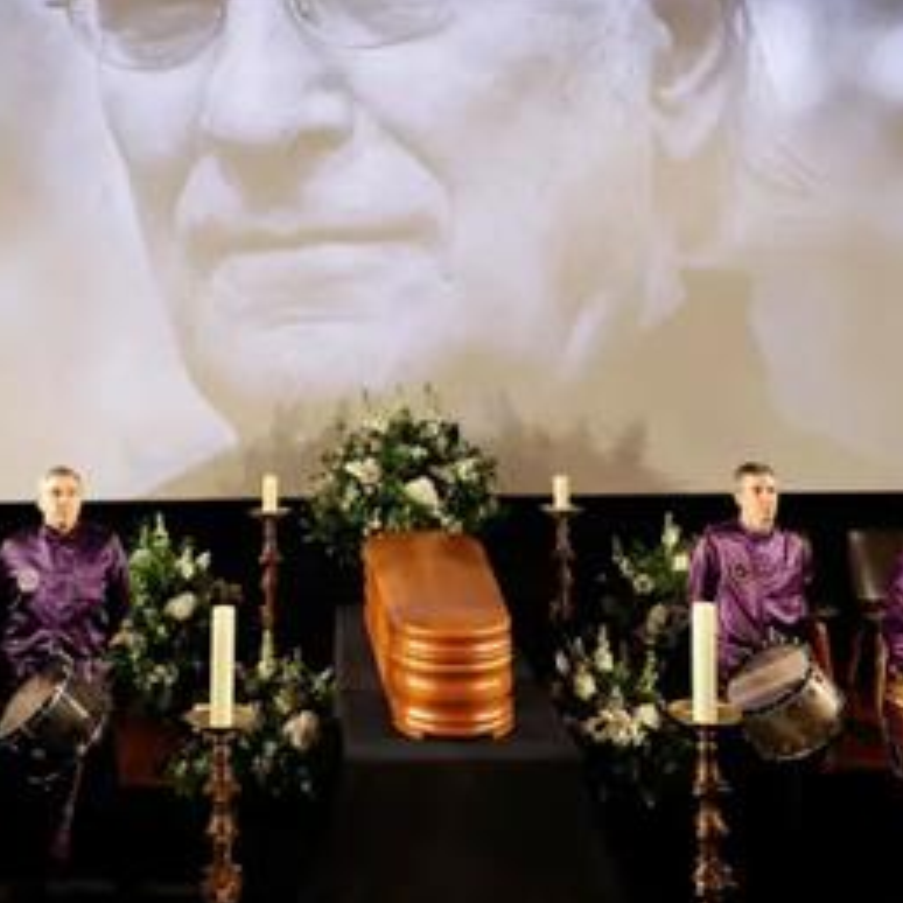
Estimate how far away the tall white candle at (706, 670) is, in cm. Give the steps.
Endpoints: (704, 601), (706, 725)
Physical size ≈ 29.7 cm
Apparent size = √((706 - 704)² + (725 - 601)²) = 124 px
Focal length ≈ 1280 px
Depth = focal length × physical size / apparent size = 1280 × 29.7 / 124 = 306.6 cm
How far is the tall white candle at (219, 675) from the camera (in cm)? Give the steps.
Endpoints: (221, 602), (221, 732)
Physical size ≈ 33.4 cm
Apparent size = 732 - 602 = 130 px
Depth = focal length × physical size / apparent size = 1280 × 33.4 / 130 = 328.9 cm
